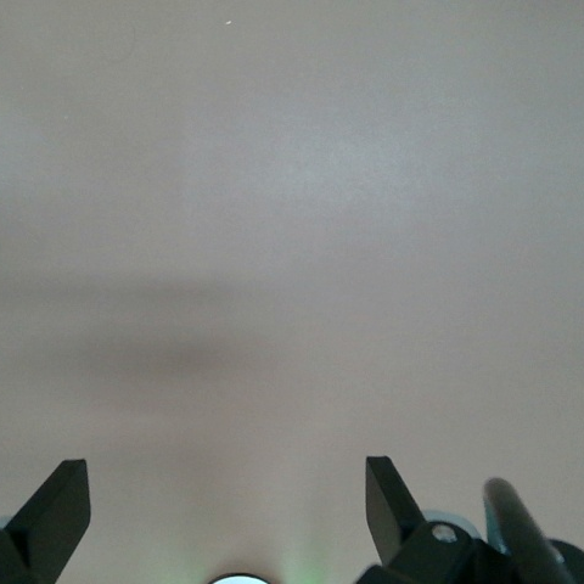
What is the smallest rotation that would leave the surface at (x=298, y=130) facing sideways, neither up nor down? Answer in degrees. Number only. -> 90
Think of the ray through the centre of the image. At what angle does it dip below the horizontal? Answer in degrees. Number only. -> 80
